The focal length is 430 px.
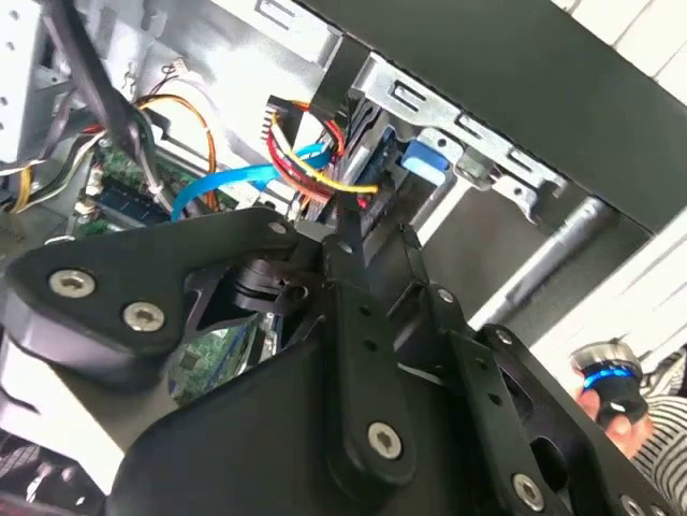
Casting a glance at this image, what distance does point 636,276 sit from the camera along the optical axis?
36.7cm

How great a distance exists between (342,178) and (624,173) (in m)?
0.10

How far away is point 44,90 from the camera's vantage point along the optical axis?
0.22 m

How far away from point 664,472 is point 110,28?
34.99 inches

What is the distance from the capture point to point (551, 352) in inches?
16.35

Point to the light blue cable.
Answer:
[227,177]

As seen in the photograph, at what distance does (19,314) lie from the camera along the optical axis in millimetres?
61

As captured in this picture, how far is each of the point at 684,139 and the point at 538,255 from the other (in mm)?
59

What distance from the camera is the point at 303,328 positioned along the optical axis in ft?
0.35

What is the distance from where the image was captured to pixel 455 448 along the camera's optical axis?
0.08 metres

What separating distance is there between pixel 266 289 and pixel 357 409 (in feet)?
0.16

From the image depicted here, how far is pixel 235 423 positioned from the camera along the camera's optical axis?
6.3 cm

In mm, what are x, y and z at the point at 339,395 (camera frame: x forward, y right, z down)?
(68, 0, 22)

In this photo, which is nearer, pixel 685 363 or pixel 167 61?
pixel 167 61

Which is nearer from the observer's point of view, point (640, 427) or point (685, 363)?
point (640, 427)

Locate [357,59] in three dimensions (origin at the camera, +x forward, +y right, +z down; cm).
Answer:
(13.1, 0.5, -6.0)

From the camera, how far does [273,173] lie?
0.704 feet

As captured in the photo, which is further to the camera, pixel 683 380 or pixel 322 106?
pixel 683 380
